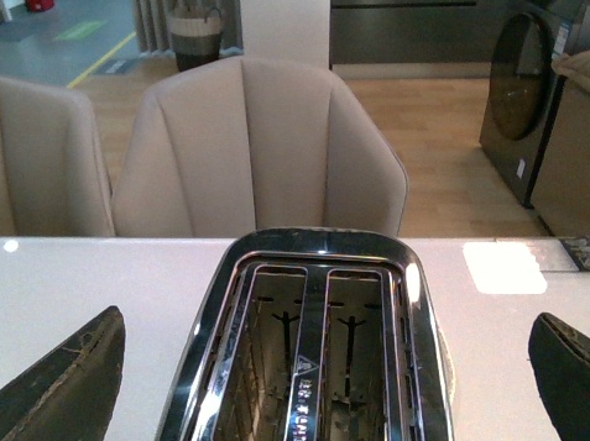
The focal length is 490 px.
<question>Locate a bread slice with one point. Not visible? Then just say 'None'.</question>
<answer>None</answer>
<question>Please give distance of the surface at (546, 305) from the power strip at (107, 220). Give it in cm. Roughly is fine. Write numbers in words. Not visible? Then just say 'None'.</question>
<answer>None</answer>
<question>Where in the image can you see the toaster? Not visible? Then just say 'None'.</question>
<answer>(306, 377)</answer>
